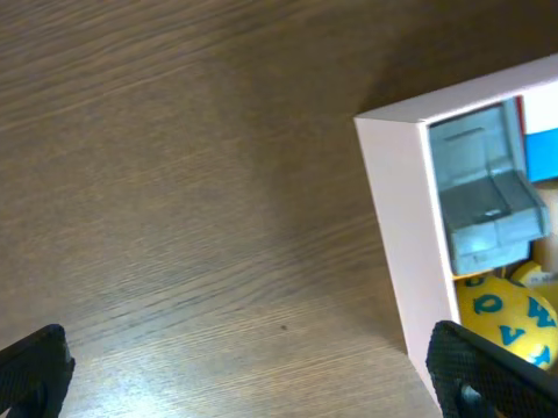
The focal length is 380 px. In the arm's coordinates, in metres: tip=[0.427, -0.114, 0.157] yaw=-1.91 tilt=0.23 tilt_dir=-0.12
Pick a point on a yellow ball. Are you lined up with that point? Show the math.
Yellow ball: pixel (515, 319)
Going straight down, the gripper lands at: (265, 204)
Error right in the image ≈ 0.139 m
Error up in the image ≈ -0.049 m
Image right, in the arm's axes = (cos(yaw), sin(yaw)) = (cos(-1.91), sin(-1.91)) = (-0.333, -0.943)
Image up, in the arm's axes = (-sin(yaw), cos(yaw)) = (0.943, -0.333)
Move = error right × image right + error up × image up = 0.139 × (-0.333, -0.943) + (-0.049) × (0.943, -0.333) = (-0.092, -0.115) m
Goal = tip + move = (0.427, -0.114) + (-0.092, -0.115) = (0.335, -0.229) m
Distance to move = √((-0.092)² + (-0.115)²) = 0.147 m
Lined up (within 0.02 m)? 0.147 ≥ 0.02, so no
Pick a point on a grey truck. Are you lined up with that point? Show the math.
Grey truck: pixel (479, 199)
Going straight down, the gripper lands at: (265, 204)
Error right in the image ≈ 0.102 m
Error up in the image ≈ 0.020 m
Image right, in the arm's axes = (cos(yaw), sin(yaw)) = (cos(-1.91), sin(-1.91)) = (-0.333, -0.943)
Image up, in the arm's axes = (-sin(yaw), cos(yaw)) = (0.943, -0.333)
Move = error right × image right + error up × image up = 0.102 × (-0.333, -0.943) + 0.020 × (0.943, -0.333) = (-0.015, -0.103) m
Goal = tip + move = (0.427, -0.114) + (-0.015, -0.103) = (0.412, -0.217) m
Distance to move = √((-0.015)² + (-0.103)²) = 0.104 m
Lined up (within 0.02 m)? 0.104 ≥ 0.02, so no
